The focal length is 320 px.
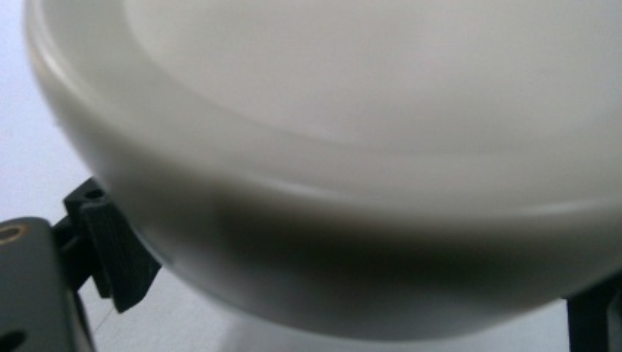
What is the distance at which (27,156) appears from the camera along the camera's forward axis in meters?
0.183

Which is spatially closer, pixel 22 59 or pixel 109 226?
pixel 109 226

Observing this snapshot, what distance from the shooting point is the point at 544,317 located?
6.23 inches

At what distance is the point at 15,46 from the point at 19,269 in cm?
26.3

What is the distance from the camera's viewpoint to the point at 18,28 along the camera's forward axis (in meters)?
0.244

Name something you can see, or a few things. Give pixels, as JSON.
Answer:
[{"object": "lid", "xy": [330, 147]}]

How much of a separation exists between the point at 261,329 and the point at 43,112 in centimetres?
19.3

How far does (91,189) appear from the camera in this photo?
0.077m

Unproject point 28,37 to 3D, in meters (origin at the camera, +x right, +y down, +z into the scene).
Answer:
(-0.208, -0.102, 0.233)

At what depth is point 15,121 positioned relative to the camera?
0.196m

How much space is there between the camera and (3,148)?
0.604 feet

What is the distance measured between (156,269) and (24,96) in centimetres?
20.7

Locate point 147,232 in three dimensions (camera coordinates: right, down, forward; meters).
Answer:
(-0.040, 0.014, 0.077)

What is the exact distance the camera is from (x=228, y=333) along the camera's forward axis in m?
0.143

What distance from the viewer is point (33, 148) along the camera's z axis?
7.31 inches

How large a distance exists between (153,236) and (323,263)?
0.043 meters

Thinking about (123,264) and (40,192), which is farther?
(40,192)

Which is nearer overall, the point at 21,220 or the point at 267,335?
the point at 21,220
